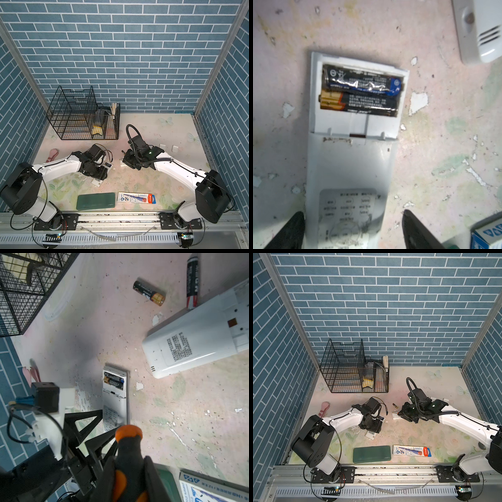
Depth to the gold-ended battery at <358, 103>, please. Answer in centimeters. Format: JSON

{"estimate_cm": 7.4}

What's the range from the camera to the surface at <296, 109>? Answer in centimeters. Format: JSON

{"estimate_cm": 7.8}

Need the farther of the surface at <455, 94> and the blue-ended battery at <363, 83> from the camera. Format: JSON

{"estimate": "surface at <455, 94>"}

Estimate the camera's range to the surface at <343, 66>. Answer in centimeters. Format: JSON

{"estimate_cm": 6.9}

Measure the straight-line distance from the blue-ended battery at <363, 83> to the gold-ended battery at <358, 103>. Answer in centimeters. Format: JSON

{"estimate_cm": 1.0}

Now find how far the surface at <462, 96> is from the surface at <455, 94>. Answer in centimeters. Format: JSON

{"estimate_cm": 0.7}

